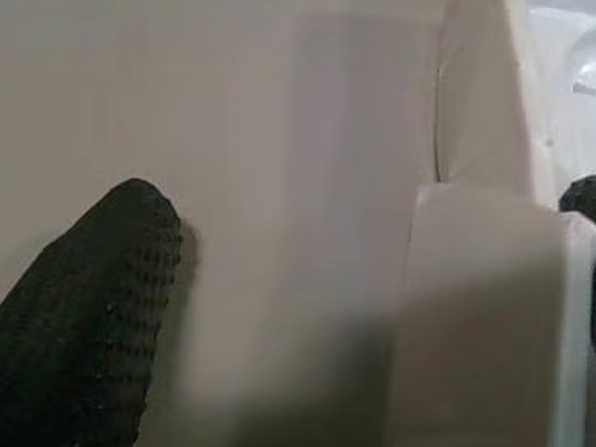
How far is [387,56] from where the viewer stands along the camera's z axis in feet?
0.471

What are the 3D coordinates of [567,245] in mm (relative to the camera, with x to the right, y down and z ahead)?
(30, 2, 69)

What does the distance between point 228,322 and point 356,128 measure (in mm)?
51

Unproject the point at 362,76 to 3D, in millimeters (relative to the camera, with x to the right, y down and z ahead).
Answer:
(15, -34, 141)

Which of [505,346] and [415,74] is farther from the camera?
[415,74]

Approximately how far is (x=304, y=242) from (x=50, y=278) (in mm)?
56

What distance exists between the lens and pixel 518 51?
9.0 cm

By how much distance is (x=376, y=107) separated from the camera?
0.137m

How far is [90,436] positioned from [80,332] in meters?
0.012

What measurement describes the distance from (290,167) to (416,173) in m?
0.027

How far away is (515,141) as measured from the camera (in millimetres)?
87

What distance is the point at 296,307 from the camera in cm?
11.2

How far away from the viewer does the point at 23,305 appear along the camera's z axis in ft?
0.224

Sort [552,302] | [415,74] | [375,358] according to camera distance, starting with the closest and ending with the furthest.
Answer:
1. [552,302]
2. [375,358]
3. [415,74]

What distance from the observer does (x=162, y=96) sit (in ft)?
0.442

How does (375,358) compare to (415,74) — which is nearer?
(375,358)

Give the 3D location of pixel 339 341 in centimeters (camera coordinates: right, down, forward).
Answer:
(0.7, 2.0, 11.0)

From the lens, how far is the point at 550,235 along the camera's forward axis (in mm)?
69

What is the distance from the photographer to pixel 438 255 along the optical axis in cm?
7.8

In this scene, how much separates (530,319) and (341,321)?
4.7cm

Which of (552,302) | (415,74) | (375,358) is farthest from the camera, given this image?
(415,74)

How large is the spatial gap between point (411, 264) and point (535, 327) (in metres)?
0.019

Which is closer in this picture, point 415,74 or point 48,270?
point 48,270
